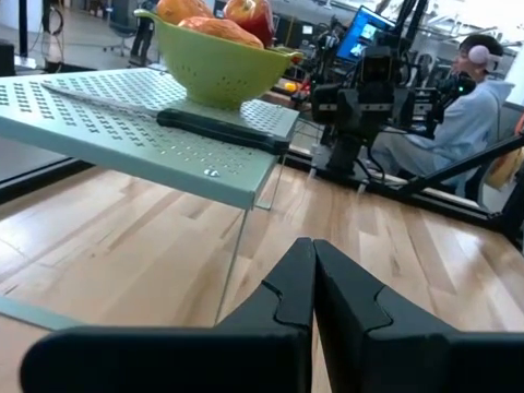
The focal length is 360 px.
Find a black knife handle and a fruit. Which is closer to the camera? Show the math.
Black knife handle: pixel (234, 134), depth ≈ 27.8 cm
Fruit: pixel (258, 21), depth ≈ 39.6 cm
Comparison: 27.8 < 39.6
Closer: black knife handle
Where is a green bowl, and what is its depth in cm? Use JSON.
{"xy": [226, 71], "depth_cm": 34.0}
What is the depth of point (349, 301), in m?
0.07
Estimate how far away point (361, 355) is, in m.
0.06
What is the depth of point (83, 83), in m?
0.32
